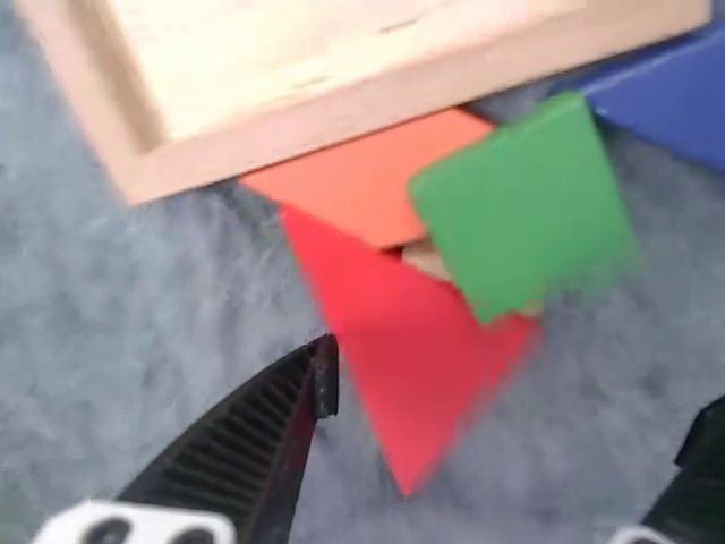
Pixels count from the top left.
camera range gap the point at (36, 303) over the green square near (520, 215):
3.2 cm
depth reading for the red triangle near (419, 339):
13.2 cm
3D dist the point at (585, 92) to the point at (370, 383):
8.7 cm
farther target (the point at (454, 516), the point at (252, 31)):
the point at (454, 516)
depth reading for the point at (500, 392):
14.7 cm
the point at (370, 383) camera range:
14.0 cm
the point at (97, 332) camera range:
14.3 cm
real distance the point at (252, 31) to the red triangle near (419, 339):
8.2 cm
